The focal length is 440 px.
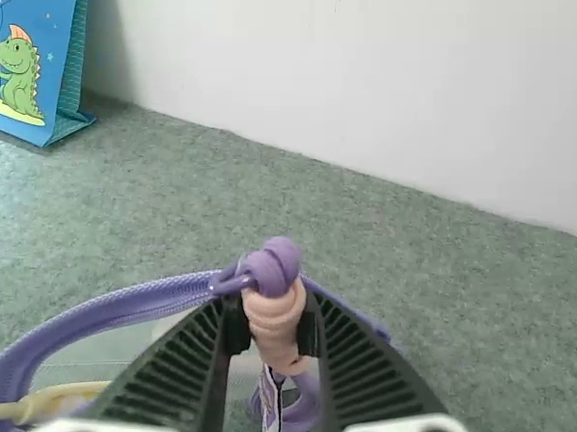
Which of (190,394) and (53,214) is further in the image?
(53,214)

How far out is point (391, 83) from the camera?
1.510 feet

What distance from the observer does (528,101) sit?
420mm

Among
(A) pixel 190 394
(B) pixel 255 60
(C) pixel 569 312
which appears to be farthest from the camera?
(B) pixel 255 60

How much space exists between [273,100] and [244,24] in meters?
0.09

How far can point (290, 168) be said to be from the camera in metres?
0.52

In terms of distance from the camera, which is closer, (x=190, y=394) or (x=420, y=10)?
(x=190, y=394)

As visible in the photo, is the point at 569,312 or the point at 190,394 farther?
the point at 569,312

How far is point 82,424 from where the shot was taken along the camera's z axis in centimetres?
7.3

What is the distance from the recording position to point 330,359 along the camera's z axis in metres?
0.10

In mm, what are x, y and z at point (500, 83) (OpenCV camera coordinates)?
(203, -127, 419)

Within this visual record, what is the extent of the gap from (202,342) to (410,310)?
0.31m

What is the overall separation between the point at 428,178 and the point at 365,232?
0.12 meters

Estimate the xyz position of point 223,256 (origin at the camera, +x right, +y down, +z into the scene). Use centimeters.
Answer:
(-6.3, 3.9, 42.2)

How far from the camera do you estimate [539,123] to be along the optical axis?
1.404 ft

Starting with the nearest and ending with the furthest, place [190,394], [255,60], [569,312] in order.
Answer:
[190,394] < [569,312] < [255,60]

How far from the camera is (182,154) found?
53.6 centimetres

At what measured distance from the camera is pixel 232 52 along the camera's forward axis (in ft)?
1.67

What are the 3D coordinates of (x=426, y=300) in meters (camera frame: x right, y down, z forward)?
(0.122, 0.075, 0.388)

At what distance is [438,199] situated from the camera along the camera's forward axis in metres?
0.48

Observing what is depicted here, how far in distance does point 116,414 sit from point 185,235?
0.37 metres

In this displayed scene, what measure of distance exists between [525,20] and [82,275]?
0.45 metres

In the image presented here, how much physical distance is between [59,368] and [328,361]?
0.30m
